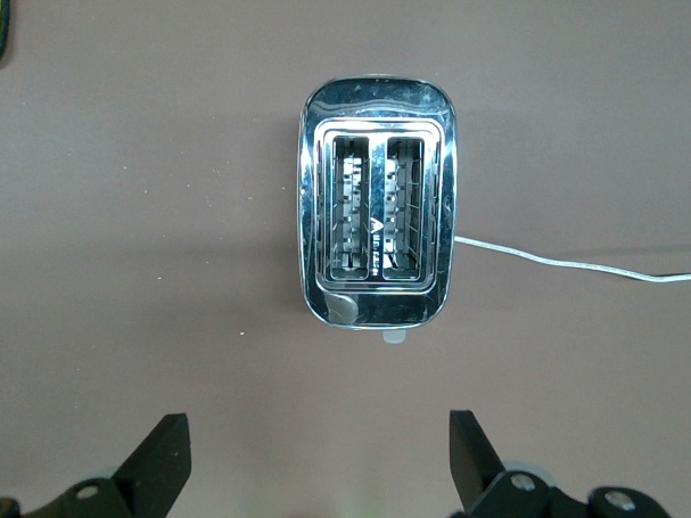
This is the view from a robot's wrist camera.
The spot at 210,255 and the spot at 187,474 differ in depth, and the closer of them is the spot at 187,474.
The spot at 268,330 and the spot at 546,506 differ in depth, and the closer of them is the spot at 546,506.
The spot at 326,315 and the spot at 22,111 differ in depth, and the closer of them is the spot at 326,315.
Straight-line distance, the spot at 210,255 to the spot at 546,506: fifty-eight centimetres.
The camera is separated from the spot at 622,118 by fifty-eight centimetres.
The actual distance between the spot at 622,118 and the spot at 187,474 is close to sixty-six centimetres.
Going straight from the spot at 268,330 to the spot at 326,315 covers twenty-two centimetres.
